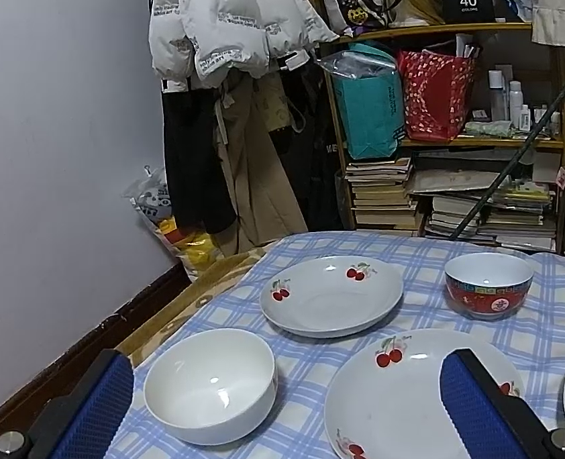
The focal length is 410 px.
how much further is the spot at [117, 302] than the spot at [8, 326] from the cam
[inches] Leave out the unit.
12.8
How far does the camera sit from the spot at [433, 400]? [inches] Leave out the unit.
14.2
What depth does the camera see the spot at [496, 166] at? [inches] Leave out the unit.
43.4
